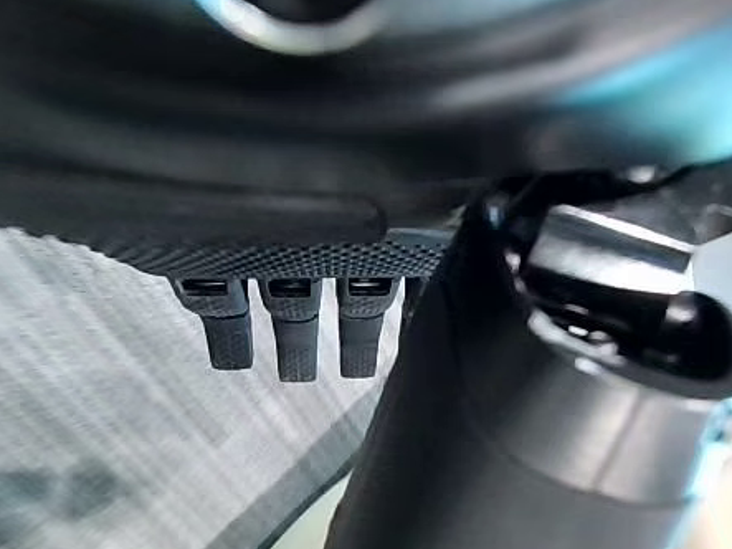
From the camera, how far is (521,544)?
6.0cm

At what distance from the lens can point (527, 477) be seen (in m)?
0.058

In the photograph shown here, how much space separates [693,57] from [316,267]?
2.51 inches

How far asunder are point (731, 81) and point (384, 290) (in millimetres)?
94

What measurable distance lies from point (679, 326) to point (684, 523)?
0.025m

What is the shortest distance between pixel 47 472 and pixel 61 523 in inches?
2.50

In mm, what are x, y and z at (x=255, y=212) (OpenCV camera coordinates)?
(-14, -8, 64)

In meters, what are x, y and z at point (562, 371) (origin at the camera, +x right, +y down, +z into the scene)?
(0.021, 0.011, 0.054)

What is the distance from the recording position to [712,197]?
62 millimetres

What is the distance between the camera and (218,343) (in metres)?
0.180

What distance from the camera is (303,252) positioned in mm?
87

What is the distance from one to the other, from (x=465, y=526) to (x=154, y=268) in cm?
7.2

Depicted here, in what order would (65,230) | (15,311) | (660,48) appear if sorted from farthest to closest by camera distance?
(15,311), (65,230), (660,48)

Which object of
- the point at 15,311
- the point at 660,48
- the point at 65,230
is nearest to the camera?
the point at 660,48

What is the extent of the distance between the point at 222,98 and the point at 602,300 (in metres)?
0.051

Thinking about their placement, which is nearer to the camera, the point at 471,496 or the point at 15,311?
the point at 471,496

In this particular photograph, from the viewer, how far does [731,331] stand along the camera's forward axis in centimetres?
6.2

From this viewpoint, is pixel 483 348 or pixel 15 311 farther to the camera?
pixel 15 311

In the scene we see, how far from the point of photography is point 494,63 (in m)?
0.048

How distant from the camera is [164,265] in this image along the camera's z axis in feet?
0.314

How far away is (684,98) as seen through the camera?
0.052 metres

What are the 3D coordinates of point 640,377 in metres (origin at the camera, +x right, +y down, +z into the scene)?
(0.029, 0.011, 0.053)

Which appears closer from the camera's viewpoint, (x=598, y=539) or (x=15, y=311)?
(x=598, y=539)
